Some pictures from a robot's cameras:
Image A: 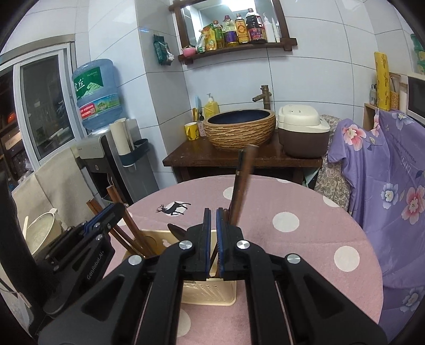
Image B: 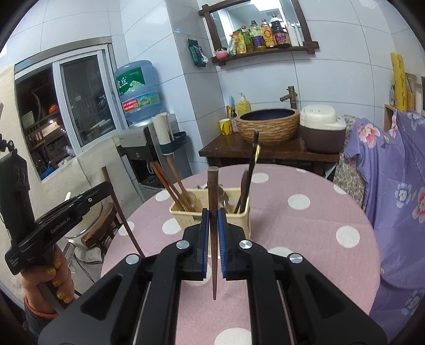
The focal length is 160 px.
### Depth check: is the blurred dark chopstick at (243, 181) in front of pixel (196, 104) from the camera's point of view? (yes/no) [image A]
Yes

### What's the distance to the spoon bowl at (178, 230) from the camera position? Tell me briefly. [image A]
Somewhere near 7.4 inches.

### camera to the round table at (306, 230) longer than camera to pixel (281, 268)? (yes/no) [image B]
Yes

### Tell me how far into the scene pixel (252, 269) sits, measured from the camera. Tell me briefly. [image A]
Maybe 2.4 inches.

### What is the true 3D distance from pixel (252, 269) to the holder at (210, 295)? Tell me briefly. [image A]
Estimated: 7.3 inches.

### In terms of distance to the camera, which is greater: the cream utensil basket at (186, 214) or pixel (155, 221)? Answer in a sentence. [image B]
It's pixel (155, 221).

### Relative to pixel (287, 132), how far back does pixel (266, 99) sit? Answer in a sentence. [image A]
It's 11.6 inches farther away.

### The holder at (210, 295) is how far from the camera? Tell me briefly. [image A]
Roughly 7.3 inches.

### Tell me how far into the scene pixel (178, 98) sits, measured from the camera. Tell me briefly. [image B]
Looks like 37.0 inches.

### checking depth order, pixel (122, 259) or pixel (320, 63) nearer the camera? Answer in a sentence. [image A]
Pixel (122, 259) is in front.

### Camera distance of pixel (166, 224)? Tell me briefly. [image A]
Somewhere near 17.2 inches.

